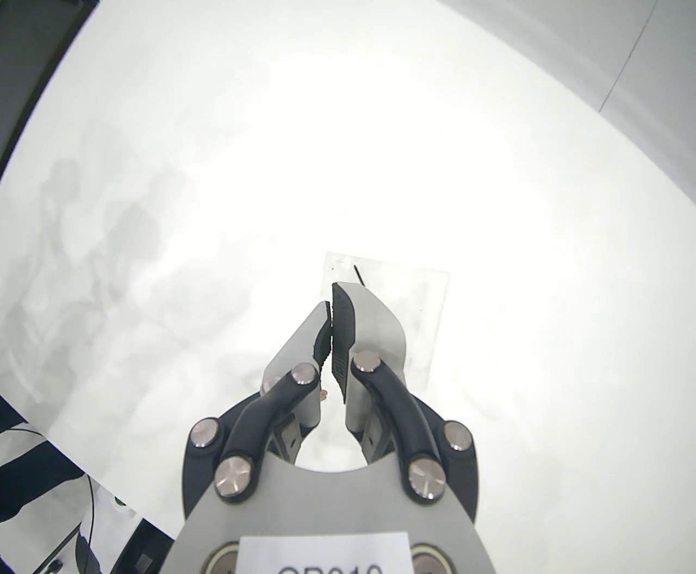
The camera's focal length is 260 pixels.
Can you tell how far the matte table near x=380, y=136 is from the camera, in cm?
roughly 23.1 cm
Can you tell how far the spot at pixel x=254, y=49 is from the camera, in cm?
roughly 22.9 cm
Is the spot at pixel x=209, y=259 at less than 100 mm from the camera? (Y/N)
N
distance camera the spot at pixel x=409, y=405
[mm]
roughly 72 mm
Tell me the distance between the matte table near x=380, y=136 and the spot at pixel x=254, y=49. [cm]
roughly 14.2 cm
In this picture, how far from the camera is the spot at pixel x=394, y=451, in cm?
roughly 6.6 cm
